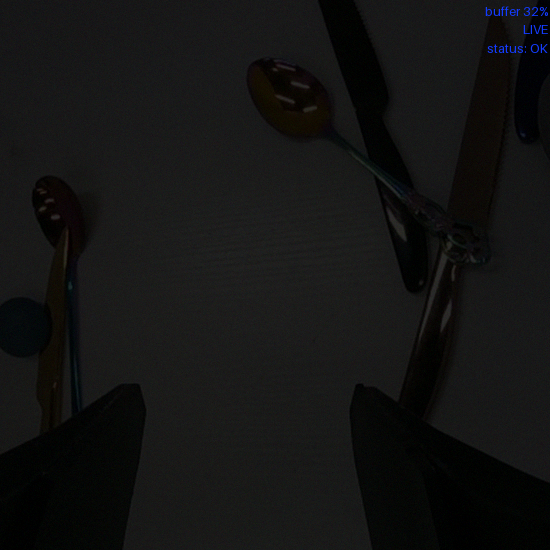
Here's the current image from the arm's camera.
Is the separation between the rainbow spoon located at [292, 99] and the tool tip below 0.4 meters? Yep.
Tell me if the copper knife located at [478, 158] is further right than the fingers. Yep.
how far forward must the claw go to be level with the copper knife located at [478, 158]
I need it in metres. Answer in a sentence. I'd say 0.148 meters.
